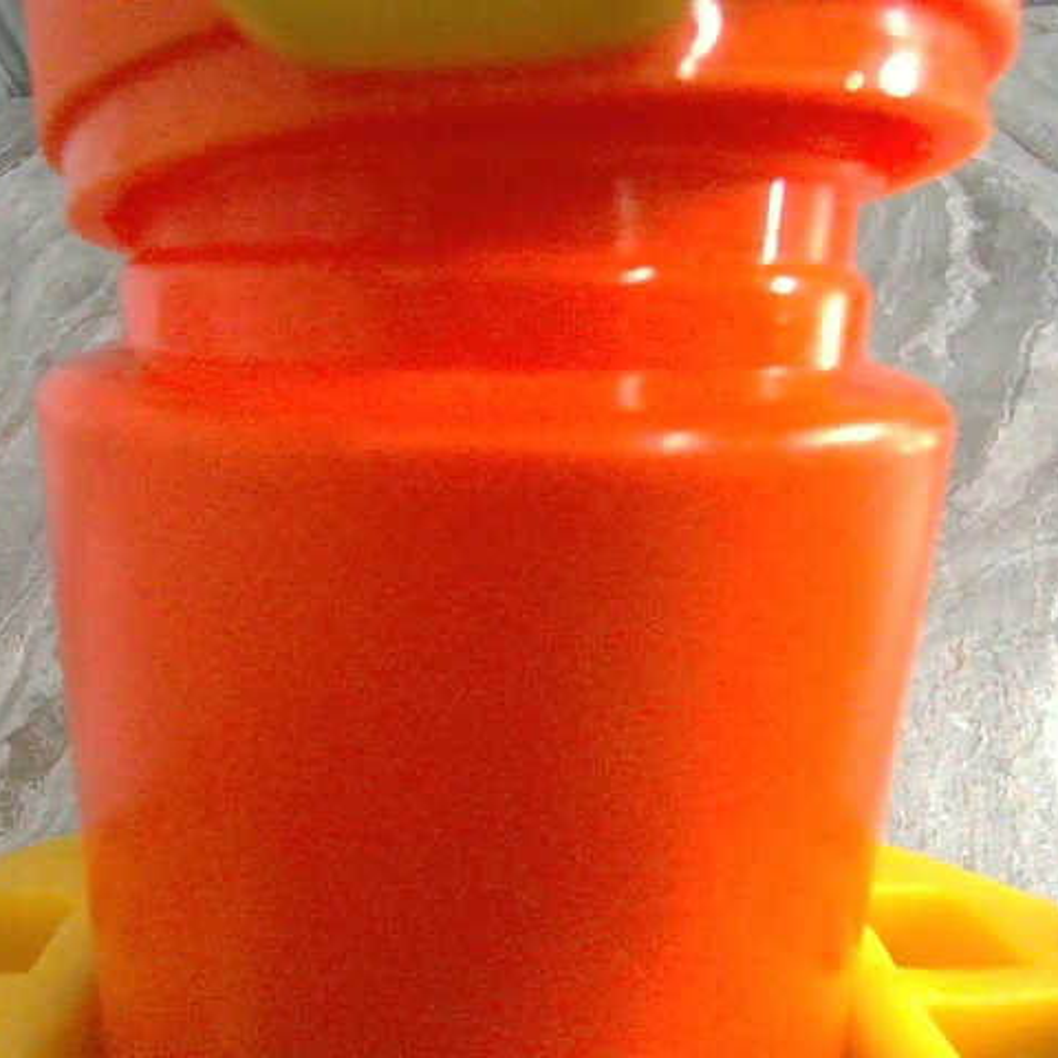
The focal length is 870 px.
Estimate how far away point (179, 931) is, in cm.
5.2
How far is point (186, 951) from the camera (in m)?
0.053
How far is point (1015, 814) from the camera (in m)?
0.275
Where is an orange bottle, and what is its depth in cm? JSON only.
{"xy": [494, 490], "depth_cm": 4.3}
